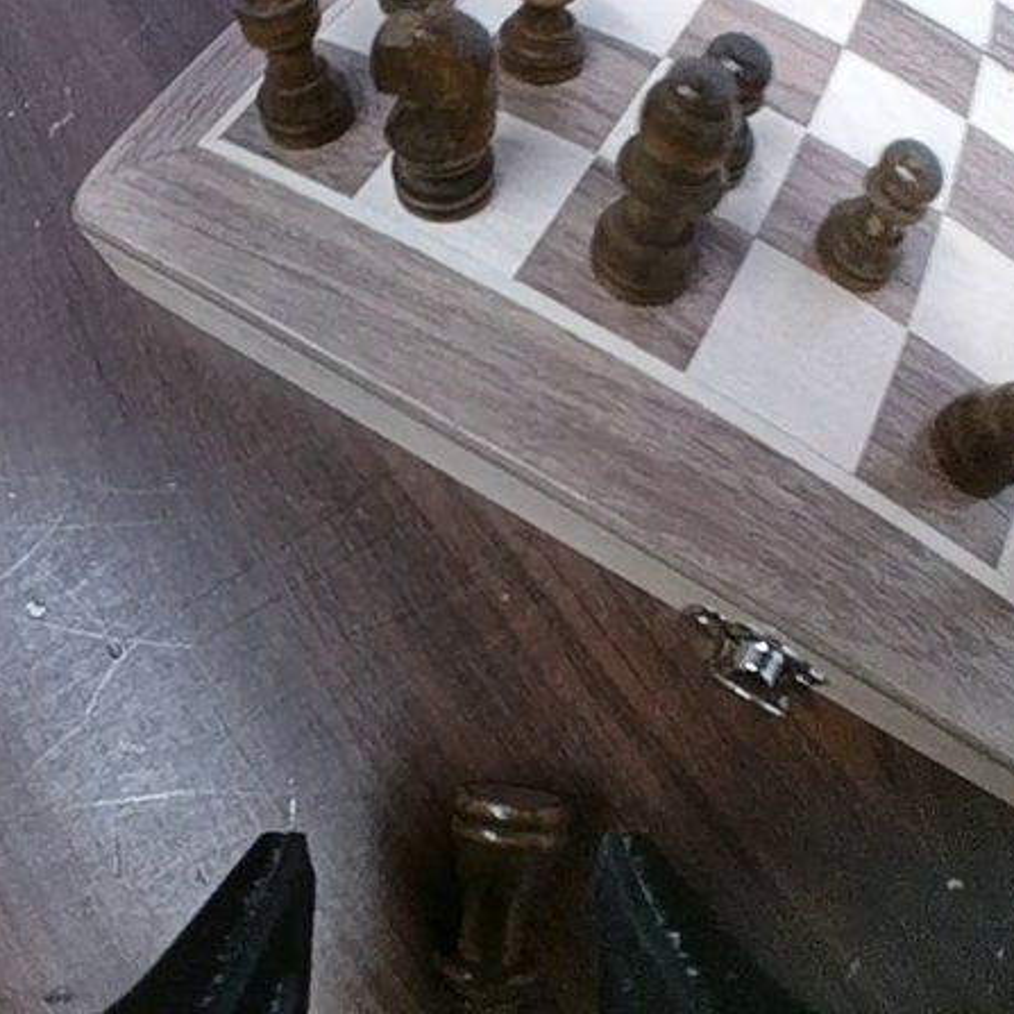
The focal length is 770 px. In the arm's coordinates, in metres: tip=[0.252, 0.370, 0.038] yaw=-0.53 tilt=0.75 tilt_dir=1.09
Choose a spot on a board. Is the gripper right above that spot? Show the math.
Board: at (724, 441)
Where the gripper would land: (457, 858)
Offset right in the image ≈ 0.042 m
Offset up in the image ≈ 0.059 m
Image right, in the arm's axes = (cos(yaw), sin(yaw)) = (cos(-0.53), sin(-0.53)) = (0.863, -0.506)
Image up, in the arm's axes = (-sin(yaw), cos(yaw)) = (0.506, 0.863)
Move = offset right * image right + offset up * image up = 0.042 * (0.863, -0.506) + 0.059 * (0.506, 0.863) = (0.066, 0.030) m
Goal = tip + move = (0.252, 0.370) + (0.066, 0.030) = (0.318, 0.400) m
Distance to move = sqrt(0.066^2 + 0.030^2) = 0.072 m
Lined up (within 0.02 m)? 0.072 >= 0.02, so no
